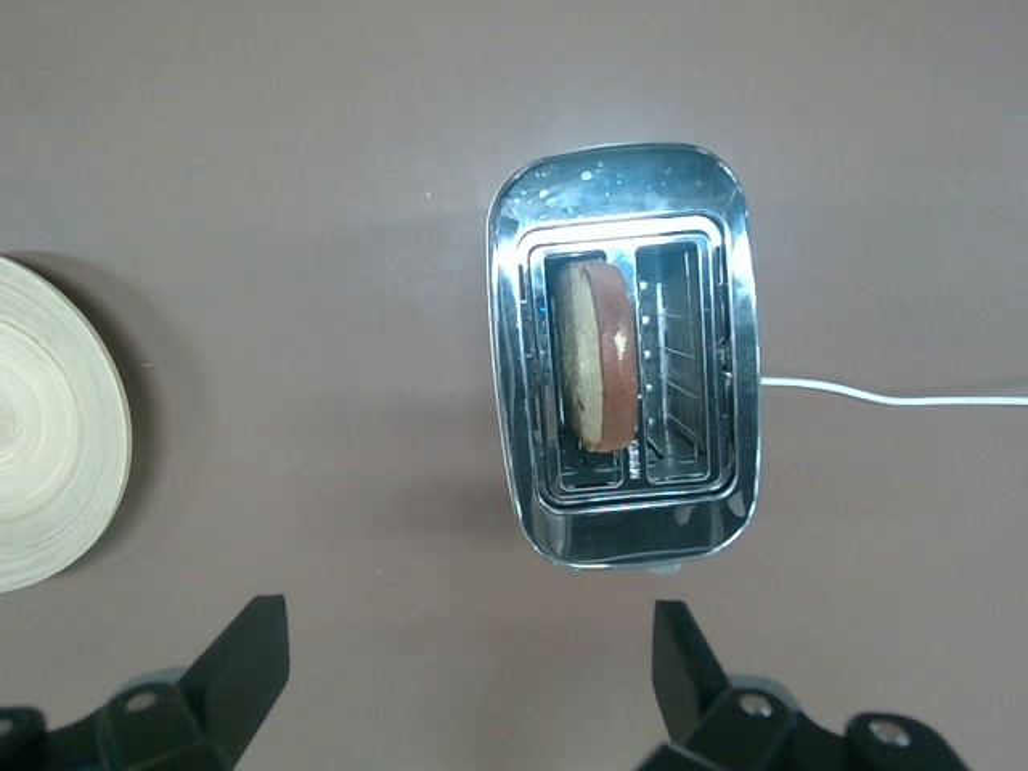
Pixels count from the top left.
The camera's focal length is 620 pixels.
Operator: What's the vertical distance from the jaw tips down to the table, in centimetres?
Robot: 38.9 centimetres
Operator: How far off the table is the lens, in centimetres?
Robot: 54.3 centimetres
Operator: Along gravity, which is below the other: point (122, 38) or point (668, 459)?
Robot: point (122, 38)
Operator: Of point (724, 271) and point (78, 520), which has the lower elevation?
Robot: point (78, 520)
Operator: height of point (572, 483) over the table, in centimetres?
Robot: 17.6 centimetres
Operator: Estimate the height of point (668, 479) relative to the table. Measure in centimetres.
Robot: 17.6 centimetres
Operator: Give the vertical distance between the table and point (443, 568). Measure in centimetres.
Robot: 0.0 centimetres
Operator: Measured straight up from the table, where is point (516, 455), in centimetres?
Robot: 18.0 centimetres
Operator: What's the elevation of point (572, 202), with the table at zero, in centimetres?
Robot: 18.2 centimetres
